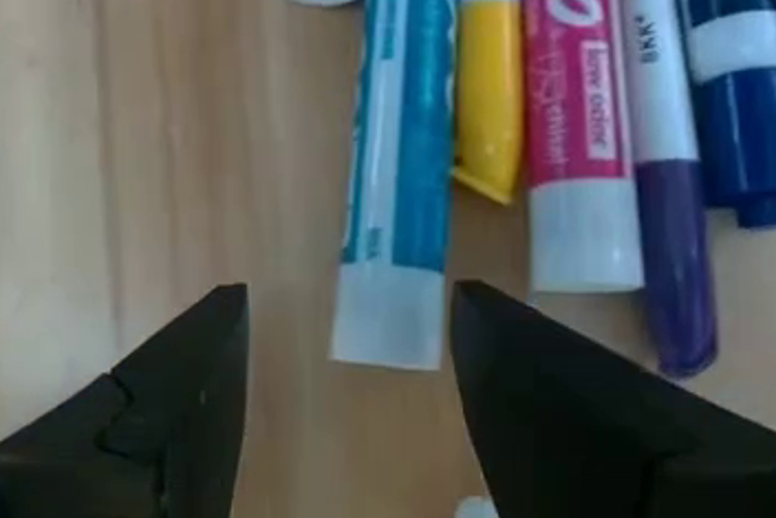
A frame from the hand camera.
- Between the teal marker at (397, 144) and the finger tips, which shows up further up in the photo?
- the teal marker at (397, 144)
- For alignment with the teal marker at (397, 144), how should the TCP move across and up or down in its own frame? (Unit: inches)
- right: 0.3 in; up: 0.8 in
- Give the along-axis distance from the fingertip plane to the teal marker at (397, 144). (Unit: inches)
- approximately 0.9 in
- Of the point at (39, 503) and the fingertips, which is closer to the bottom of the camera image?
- the point at (39, 503)
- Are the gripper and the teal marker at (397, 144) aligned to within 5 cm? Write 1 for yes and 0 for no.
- 1
